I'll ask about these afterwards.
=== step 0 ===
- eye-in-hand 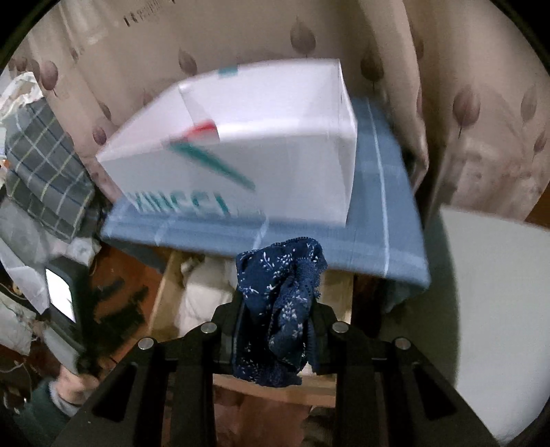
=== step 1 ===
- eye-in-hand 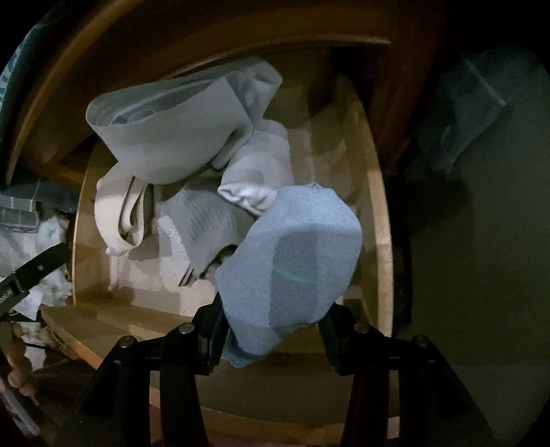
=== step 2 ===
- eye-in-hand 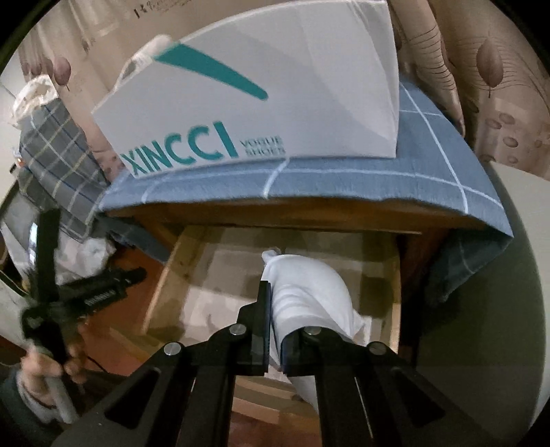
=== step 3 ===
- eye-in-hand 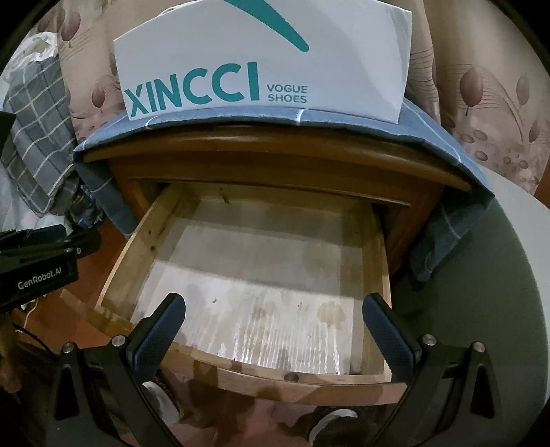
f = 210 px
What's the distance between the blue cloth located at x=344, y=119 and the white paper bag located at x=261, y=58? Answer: distance from the blue cloth located at x=344, y=119 to the white paper bag located at x=261, y=58 is roughly 0.085 metres
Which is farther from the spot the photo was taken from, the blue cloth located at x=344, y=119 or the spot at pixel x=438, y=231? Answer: Between the blue cloth located at x=344, y=119 and the spot at pixel x=438, y=231, the object deeper in the scene is the spot at pixel x=438, y=231.
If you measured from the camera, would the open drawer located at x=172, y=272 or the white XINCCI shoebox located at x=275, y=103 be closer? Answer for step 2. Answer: Between the open drawer located at x=172, y=272 and the white XINCCI shoebox located at x=275, y=103, the one more in the foreground is the white XINCCI shoebox.
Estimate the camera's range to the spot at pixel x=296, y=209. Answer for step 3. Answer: Judging by eye, the spot at pixel x=296, y=209 is 0.391 metres from the camera.
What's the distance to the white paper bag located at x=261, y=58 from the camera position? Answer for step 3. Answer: Looking through the camera, the white paper bag located at x=261, y=58 is about 0.126 metres away.
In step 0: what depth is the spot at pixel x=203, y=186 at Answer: From where the picture was taken, the spot at pixel x=203, y=186 is about 0.198 metres away.
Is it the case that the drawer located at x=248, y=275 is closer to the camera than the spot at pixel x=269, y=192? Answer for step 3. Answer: Yes.
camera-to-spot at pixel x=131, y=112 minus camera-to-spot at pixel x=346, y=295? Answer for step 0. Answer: The depth of the spot at pixel x=131, y=112 minus the depth of the spot at pixel x=346, y=295 comes out to 0.101 metres.
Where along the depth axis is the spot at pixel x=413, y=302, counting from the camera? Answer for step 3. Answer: The spot at pixel x=413, y=302 sits 0.301 metres from the camera.
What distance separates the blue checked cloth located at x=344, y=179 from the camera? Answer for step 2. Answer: Judging by eye, the blue checked cloth located at x=344, y=179 is 0.120 metres from the camera.
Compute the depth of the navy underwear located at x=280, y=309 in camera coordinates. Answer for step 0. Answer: The navy underwear located at x=280, y=309 is at a depth of 0.090 metres.
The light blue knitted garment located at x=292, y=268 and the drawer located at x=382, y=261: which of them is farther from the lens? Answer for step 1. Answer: Depth comparison of the light blue knitted garment located at x=292, y=268 and the drawer located at x=382, y=261: the farther is the drawer.
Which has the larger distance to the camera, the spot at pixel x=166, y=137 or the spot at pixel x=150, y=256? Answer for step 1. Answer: Comparing the spot at pixel x=166, y=137 with the spot at pixel x=150, y=256, the object at greater depth is the spot at pixel x=150, y=256.
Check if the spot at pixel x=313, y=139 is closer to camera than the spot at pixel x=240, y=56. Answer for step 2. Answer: No.
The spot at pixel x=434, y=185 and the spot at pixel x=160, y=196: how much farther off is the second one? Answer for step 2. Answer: The distance from the camera to the spot at pixel x=160, y=196 exceeds that to the spot at pixel x=434, y=185 by 0.066 metres.
